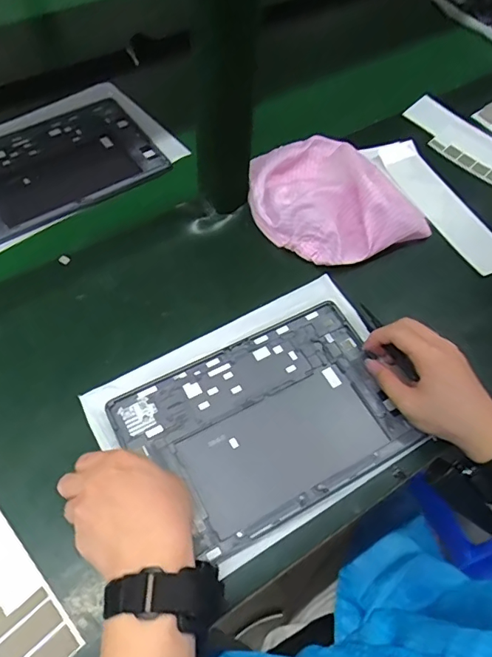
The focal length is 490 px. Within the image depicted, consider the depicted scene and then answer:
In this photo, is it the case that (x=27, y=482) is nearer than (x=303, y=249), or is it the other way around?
(x=27, y=482)

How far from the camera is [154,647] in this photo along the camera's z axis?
10.96 inches

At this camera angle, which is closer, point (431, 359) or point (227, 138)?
point (431, 359)

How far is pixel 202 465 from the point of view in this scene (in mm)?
435

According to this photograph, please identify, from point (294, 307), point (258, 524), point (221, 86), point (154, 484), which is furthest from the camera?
point (294, 307)

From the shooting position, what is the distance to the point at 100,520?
337 millimetres

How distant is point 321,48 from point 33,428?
3.901ft

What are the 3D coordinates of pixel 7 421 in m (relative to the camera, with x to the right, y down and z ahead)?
(-0.218, 0.085, 0.445)

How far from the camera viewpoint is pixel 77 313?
0.514 meters

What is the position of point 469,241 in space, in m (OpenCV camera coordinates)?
(0.289, -0.112, 0.630)

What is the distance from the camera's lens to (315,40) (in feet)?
4.132

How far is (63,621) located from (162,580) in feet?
0.441

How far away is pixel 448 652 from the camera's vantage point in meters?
0.264

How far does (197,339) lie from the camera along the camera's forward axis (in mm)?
504

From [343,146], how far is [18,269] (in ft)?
1.396

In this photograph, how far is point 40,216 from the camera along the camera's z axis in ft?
1.920

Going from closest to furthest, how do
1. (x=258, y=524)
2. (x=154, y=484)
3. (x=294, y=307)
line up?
(x=154, y=484)
(x=258, y=524)
(x=294, y=307)

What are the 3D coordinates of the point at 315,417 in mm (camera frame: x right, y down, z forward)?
(66, 85, 464)

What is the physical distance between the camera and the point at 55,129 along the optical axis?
2.215 ft

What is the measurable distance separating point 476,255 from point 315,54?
2.842ft

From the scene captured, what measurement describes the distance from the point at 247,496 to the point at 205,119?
1.198 ft

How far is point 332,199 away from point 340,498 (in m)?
0.340

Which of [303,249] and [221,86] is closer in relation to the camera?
[221,86]
